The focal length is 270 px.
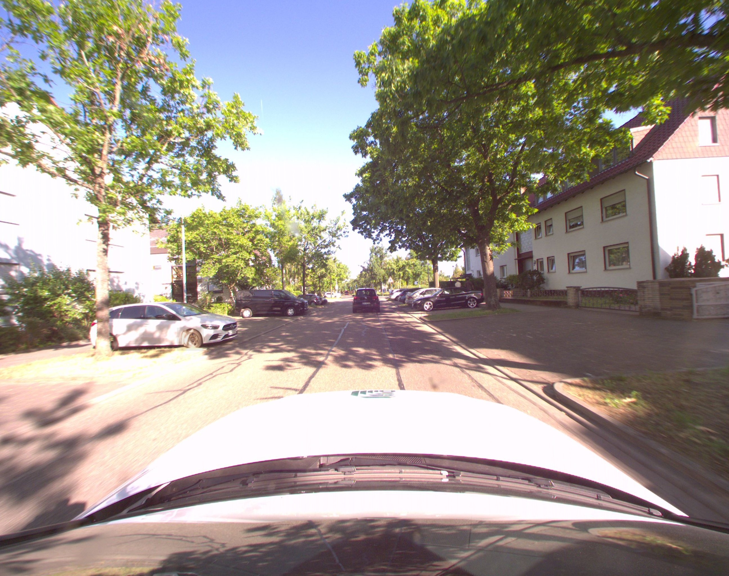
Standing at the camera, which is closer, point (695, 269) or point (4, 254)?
point (4, 254)

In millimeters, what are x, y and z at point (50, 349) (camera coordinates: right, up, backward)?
(-10865, -2121, -9274)

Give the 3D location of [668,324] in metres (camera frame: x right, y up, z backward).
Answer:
(7.92, -1.00, -7.24)

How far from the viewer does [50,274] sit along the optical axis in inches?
464

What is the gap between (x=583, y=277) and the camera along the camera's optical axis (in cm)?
1765

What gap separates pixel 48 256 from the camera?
11975 mm

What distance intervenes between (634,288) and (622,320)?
1.95 metres

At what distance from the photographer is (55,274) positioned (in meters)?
11.1

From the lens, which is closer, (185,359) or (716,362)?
(716,362)

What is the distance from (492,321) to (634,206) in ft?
36.7

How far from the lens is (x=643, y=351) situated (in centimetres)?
519

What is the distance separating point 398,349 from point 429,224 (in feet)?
29.7

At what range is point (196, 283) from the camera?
93.1 feet

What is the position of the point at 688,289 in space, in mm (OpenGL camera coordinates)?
(9086, -85, -7774)

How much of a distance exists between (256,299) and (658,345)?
19361 millimetres

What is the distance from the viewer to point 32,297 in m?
10.3

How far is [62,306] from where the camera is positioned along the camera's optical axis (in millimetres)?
10850

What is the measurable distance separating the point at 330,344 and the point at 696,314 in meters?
10.4

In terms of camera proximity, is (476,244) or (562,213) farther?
(562,213)

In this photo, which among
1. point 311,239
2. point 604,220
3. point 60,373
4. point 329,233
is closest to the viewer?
point 60,373

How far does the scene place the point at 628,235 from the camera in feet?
47.6

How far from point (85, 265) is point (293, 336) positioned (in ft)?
40.1

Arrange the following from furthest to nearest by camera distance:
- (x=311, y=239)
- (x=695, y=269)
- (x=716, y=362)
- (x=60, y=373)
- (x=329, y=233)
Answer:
(x=329, y=233) > (x=311, y=239) > (x=695, y=269) > (x=60, y=373) > (x=716, y=362)
